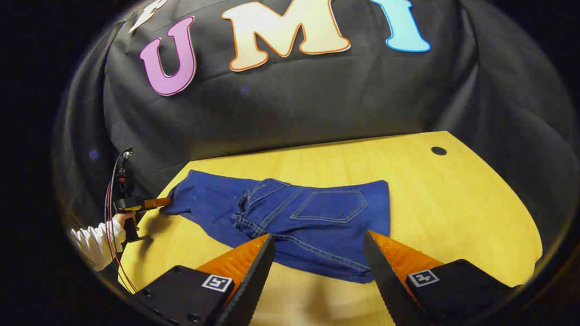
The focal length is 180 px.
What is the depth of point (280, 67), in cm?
44.3
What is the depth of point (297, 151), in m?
0.607
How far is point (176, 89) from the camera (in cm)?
43.4
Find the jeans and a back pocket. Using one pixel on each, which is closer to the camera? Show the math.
Jeans: at (317, 219), depth ≈ 28.8 cm
Back pocket: at (335, 206), depth ≈ 32.2 cm
Comparison: 28.8 < 32.2
Answer: jeans
